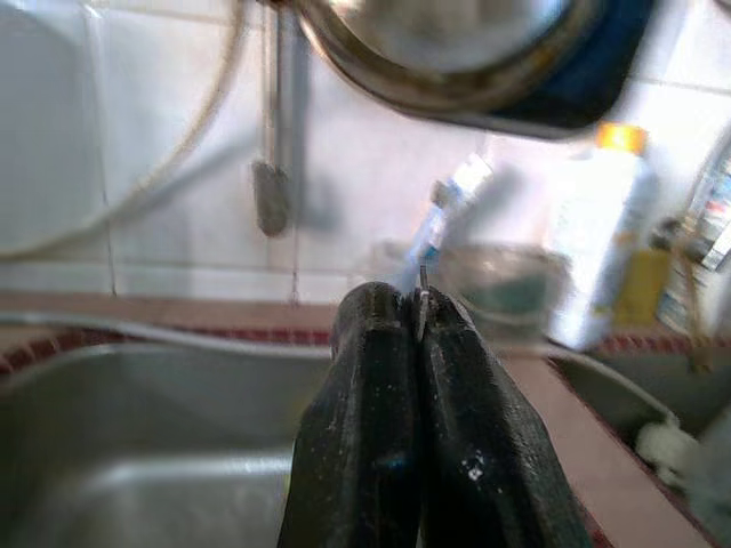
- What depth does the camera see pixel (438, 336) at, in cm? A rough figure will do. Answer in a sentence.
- The distance between the lens and pixel (438, 336) is 8 cm.
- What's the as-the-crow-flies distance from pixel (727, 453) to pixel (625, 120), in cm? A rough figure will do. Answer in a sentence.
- Between pixel (727, 453) and pixel (625, 120), the distance is 39 cm.
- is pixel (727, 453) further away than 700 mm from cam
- No
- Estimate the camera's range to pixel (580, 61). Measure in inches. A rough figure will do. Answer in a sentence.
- From the viewpoint of this photo, pixel (580, 61) is 17 in away.
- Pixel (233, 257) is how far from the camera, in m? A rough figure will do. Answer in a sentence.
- From the lens, pixel (233, 257) is about 0.50 m away.
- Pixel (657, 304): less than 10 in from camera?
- No
